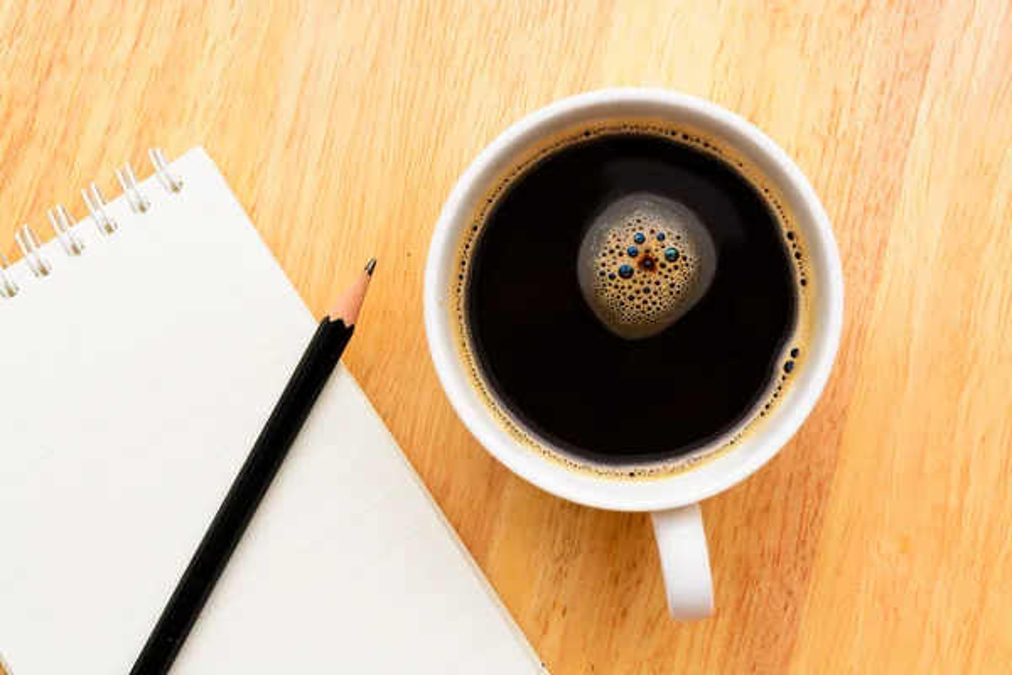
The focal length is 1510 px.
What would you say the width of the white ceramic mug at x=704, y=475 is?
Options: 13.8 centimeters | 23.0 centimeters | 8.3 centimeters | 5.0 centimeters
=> 8.3 centimeters
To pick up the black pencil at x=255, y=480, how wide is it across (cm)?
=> 0.7 centimeters
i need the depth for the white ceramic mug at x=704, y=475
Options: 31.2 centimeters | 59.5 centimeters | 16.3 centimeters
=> 31.2 centimeters
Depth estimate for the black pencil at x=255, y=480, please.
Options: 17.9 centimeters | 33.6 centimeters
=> 33.6 centimeters
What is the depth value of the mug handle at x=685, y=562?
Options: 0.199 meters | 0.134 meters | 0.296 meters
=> 0.296 meters
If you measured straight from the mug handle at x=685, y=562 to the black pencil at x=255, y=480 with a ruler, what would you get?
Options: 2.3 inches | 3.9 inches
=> 3.9 inches
